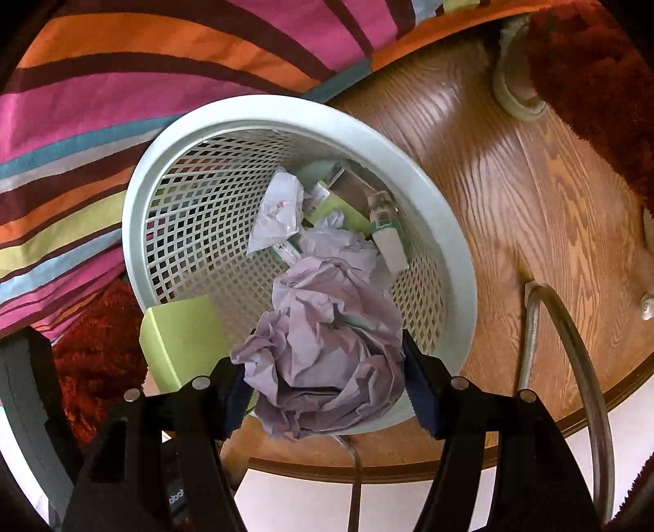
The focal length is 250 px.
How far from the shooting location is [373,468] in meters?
0.68

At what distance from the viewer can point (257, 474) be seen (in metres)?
0.83

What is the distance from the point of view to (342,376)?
8.3 centimetres

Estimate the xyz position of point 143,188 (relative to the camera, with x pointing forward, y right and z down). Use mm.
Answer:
(119, -118, -51)

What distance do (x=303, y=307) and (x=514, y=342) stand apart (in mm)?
446

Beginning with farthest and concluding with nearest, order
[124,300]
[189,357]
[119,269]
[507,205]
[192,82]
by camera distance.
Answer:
[507,205]
[124,300]
[119,269]
[189,357]
[192,82]

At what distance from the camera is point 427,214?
88 mm

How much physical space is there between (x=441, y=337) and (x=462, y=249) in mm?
57

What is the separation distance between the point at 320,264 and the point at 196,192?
14.0cm

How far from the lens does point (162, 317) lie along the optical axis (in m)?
0.12

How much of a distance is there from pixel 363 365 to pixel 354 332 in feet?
0.05

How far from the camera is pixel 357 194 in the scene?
0.848 feet

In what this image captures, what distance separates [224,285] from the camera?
0.853 ft

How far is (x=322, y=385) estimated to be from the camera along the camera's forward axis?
0.08 m

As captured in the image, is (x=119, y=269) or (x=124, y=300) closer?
(x=119, y=269)

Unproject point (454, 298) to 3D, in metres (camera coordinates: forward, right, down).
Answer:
(0.101, 0.054, 0.012)

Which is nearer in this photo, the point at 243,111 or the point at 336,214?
the point at 243,111

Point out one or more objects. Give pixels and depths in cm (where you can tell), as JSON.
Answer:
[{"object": "striped bedcover", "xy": [102, 81]}, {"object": "lilac crumpled paper ball", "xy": [327, 327], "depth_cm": 8.8}]
